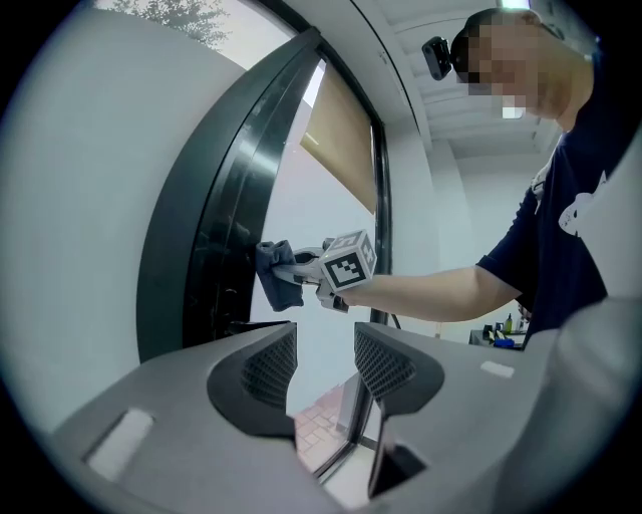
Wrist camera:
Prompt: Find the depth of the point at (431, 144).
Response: 49.3 inches.

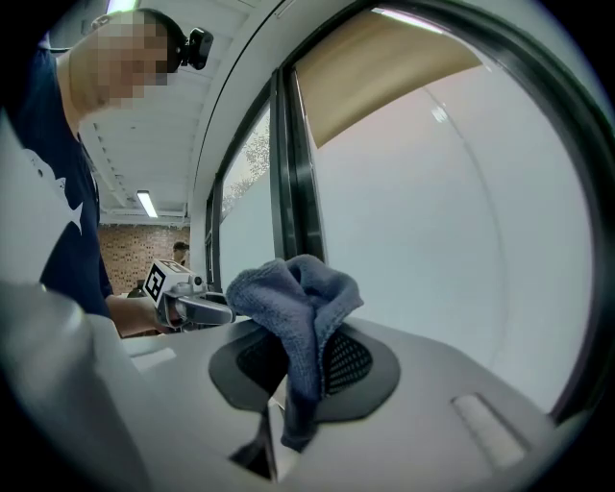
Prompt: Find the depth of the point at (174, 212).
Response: 117.2 inches.

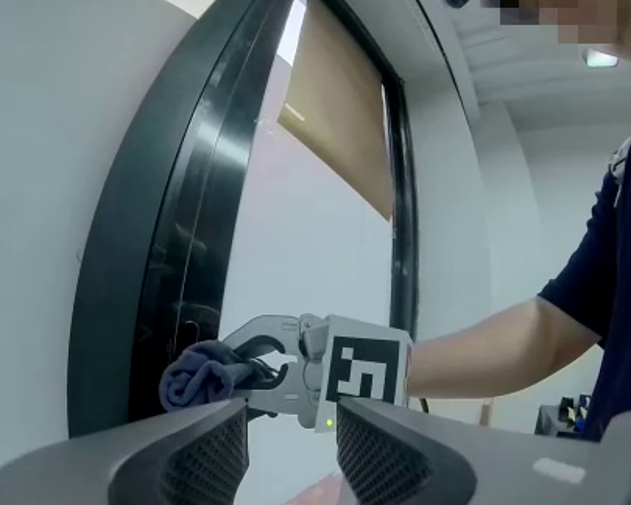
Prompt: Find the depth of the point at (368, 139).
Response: 33.4 inches.

